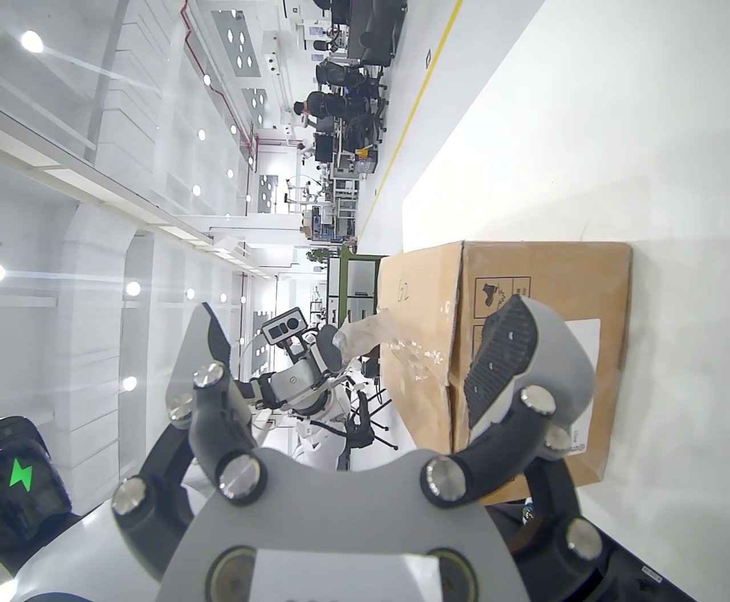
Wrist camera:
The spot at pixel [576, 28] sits 0.8 ft from the camera.
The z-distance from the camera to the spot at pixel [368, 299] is 7.2 ft.
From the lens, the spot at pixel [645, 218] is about 0.7 ft away.
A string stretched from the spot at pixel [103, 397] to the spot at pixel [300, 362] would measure 18.3 ft.
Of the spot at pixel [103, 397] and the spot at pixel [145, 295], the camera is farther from the spot at pixel [145, 295].
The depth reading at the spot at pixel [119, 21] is 11.6 ft.
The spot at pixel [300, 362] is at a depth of 1.2 ft.
